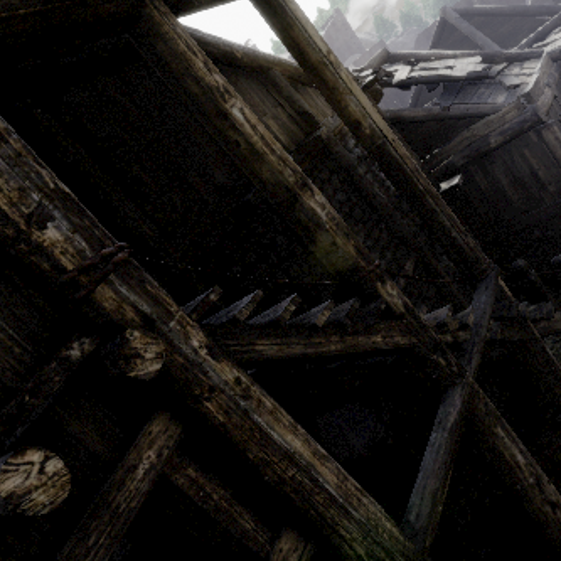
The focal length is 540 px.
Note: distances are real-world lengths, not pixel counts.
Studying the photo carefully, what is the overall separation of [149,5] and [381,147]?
3.23m

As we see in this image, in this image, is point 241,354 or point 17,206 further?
point 241,354

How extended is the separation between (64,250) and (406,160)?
16.1 ft

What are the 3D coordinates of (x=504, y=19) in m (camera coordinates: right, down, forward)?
(10.40, -11.88, 24.93)

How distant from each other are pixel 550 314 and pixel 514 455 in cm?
338

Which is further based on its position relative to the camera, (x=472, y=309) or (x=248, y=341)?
(x=472, y=309)

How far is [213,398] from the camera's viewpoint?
3588 millimetres

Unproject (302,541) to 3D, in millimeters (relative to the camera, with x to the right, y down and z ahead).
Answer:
(167, 1875, 3705)

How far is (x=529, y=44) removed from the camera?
20.1 metres

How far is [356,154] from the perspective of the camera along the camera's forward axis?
35.9ft

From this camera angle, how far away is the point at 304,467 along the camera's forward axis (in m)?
3.75

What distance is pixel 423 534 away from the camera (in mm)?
4272

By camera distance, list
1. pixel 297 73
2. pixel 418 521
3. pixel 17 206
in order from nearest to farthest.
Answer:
1. pixel 17 206
2. pixel 418 521
3. pixel 297 73

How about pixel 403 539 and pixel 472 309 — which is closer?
pixel 403 539

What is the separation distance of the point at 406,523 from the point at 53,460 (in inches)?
121

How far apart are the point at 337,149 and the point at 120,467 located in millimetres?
8160

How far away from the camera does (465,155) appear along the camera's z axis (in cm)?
1479

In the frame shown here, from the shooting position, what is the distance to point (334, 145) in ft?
33.5

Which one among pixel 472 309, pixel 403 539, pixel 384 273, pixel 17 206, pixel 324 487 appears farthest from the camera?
pixel 472 309

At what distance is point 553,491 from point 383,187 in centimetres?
682

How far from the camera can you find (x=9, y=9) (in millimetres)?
3799

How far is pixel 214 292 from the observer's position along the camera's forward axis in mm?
3951

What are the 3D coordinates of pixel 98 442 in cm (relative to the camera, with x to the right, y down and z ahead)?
(-105, 96, 323)
